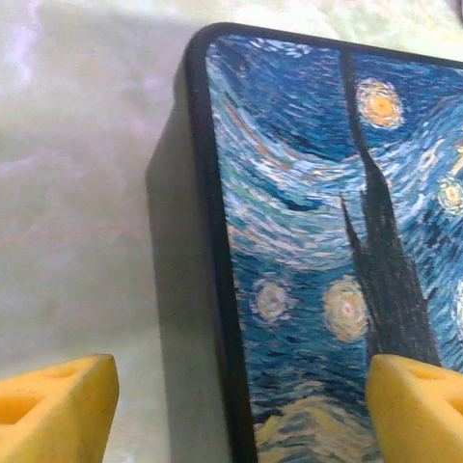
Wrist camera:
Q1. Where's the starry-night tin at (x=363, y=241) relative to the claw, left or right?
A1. Right

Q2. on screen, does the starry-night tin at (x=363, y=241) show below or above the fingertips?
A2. Above

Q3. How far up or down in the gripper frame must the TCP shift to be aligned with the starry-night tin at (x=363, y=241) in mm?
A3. 21 mm up

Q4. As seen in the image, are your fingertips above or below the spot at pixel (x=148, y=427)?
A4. Above

